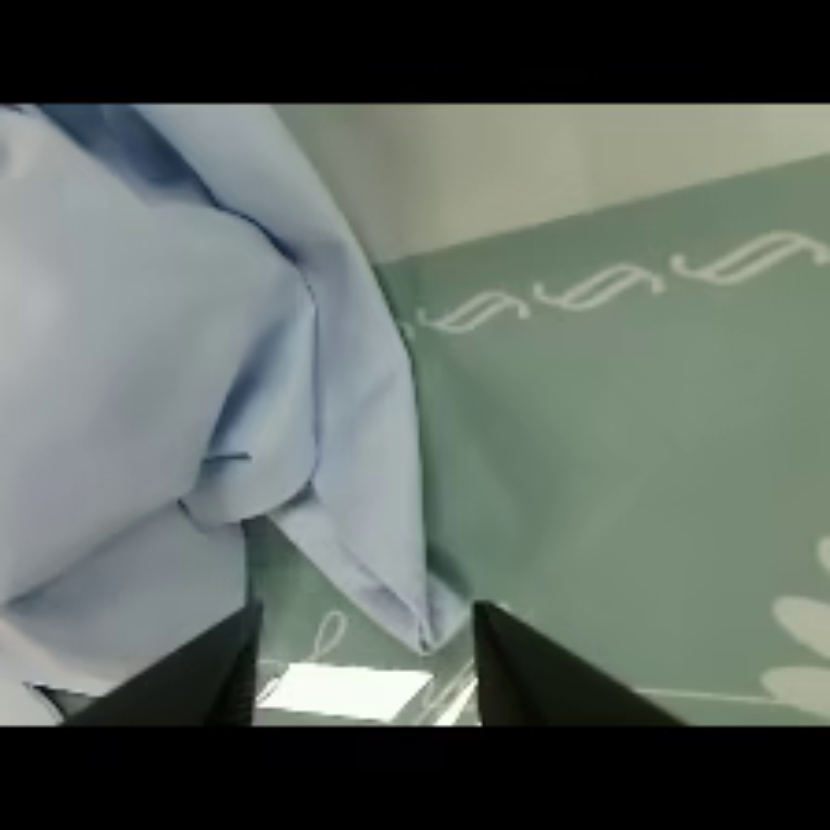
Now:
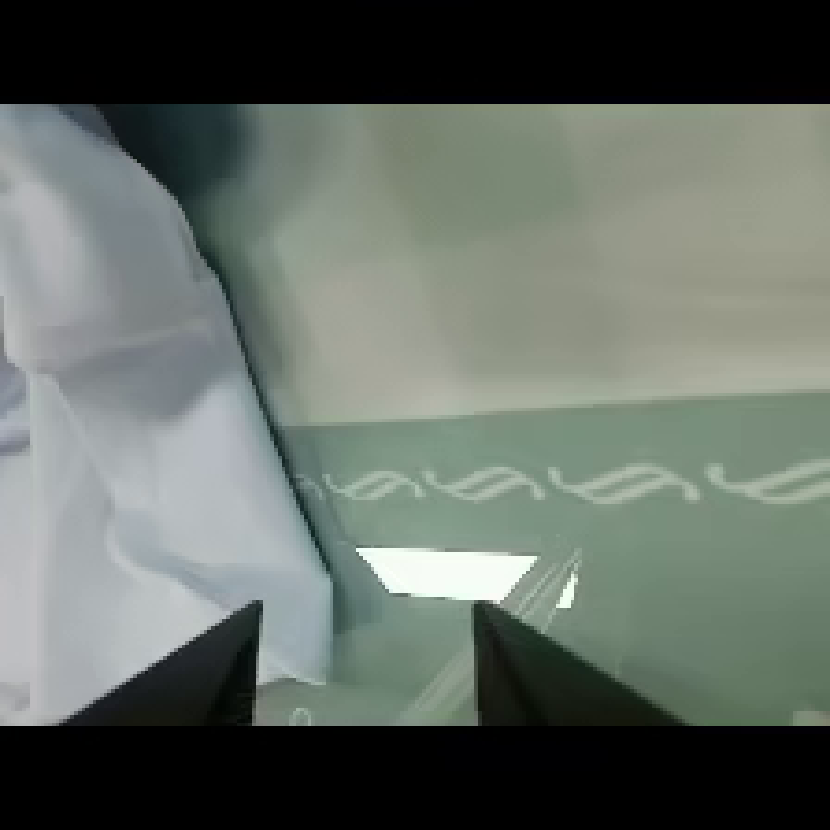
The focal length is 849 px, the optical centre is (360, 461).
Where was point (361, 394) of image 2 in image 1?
[479, 204]
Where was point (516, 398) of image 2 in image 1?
[653, 178]
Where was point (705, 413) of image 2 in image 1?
out of view
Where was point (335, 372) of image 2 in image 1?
[454, 184]
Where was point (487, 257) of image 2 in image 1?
out of view
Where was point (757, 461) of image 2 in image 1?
out of view
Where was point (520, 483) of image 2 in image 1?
[642, 277]
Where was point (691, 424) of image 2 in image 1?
out of view
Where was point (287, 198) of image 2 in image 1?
out of view
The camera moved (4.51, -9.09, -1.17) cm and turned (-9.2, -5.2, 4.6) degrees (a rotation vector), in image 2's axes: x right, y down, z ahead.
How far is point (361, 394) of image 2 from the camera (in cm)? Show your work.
Match in image 1: (479, 204)
Lens distortion: small
With the camera's turn undone = (479, 204) rotated by (9.2, 5.2, -4.6) degrees = (541, 27)
Parallax in y = 27 − 394 = -367 px
Pixels from centre = 27 − 461 = -434 px
Depth = (focal length × move down − pixels from centre × move ahead) ÷ parallax = (849 × (-9.09) − (-434) × (-1.17)) ÷ (-367) = (-7717.41 − 507.78) ÷ (-367) = -8225.19 ÷ (-367) = 22.4 cm
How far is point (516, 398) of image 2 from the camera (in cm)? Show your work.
Match in image 1: (653, 178)
Lens distortion: small
With the camera's turn undone = (653, 178) rotated by (9.2, 5.2, -4.6) degrees = (736, -27)
Parallax in y = -27 − 398 = -425 px
Pixels from centre = -27 − 461 = -488 px
Depth = (focal length × move down − pixels from centre × move ahead) ÷ parallax = (849 × (-9.09) − (-488) × (-1.17)) ÷ (-425) = (-7717.41 − 570.96) ÷ (-425) = -8288.37 ÷ (-425) = 19.5 cm
